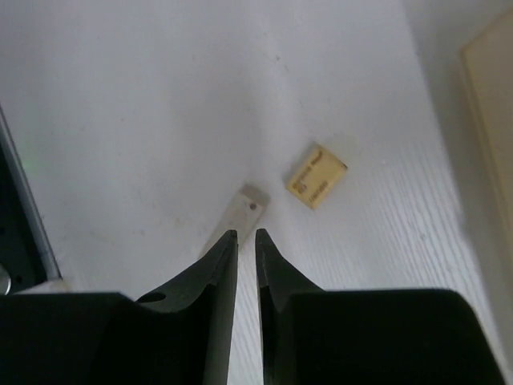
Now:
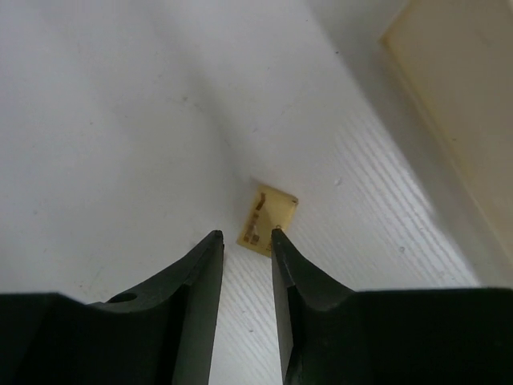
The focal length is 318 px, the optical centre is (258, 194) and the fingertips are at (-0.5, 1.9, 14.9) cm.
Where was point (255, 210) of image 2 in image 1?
[309, 164]
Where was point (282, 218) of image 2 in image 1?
[331, 175]
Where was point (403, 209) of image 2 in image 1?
[434, 201]
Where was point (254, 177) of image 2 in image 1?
[315, 139]
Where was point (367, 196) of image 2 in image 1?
[406, 181]
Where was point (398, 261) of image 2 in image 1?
[417, 247]
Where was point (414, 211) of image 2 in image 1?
[443, 205]
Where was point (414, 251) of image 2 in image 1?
[433, 241]
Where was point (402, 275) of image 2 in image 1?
[417, 261]
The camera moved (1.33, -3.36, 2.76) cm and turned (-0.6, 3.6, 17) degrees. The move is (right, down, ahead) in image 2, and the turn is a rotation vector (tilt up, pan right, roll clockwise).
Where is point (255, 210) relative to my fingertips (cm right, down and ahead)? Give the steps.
In image 1: (309, 164)
Lens distortion: small
Corrected for the turn = (309, 164) rotated by (0.6, -3.6, -17) degrees = (278, 150)
Shift in y = 150 - 210 = -60 px
Pixels from centre = 150 - 194 = -44 px
Depth = (focal length × move down - pixels from centre × move ahead) / shift = (318 × (-3.36) - (-44) × 2.76) / (-60) = (-1068.48 - (-121.44)) / (-60) = -947.04 / (-60) = 15.8 cm
Right of the camera = (x - centre x) × depth / focal length = (255 - 258) × 15.8 / 318 = -0.1 cm
Down from the camera = (y - centre y) × depth / focal length = (210 - 194) × 15.8 / 318 = 0.8 cm
From the fingertips = (right, down, depth) - fingertips = (-0.1, 0.8, 15.8) - (-0.5, 1.9, 14.9) = (0.4, -1.1, 0.9) cm
Between the fingers? maybe
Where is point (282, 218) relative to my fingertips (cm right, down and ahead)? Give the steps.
In image 1: (331, 175)
Lens distortion: small
Corrected for the turn = (331, 175) rotated by (0.6, -3.6, -17) degrees = (301, 155)
Shift in y = 155 - 218 = -63 px
Pixels from centre = 155 - 194 = -39 px
Depth = (focal length × move down - pixels from centre × move ahead) / shift = (318 × (-3.36) - (-39) × 2.76) / (-63) = (-1068.48 - (-107.64)) / (-63) = -960.84 / (-63) = 15.3 cm
Right of the camera = (x - centre x) × depth / focal length = (282 - 258) × 15.3 / 318 = 1.2 cm
Down from the camera = (y - centre y) × depth / focal length = (218 - 194) × 15.3 / 318 = 1.2 cm
From the fingertips = (right, down, depth) - fingertips = (1.2, 1.2, 15.3) - (-0.5, 1.9, 14.9) = (1.7, -0.7, 0.4) cm
Between the fingers? maybe
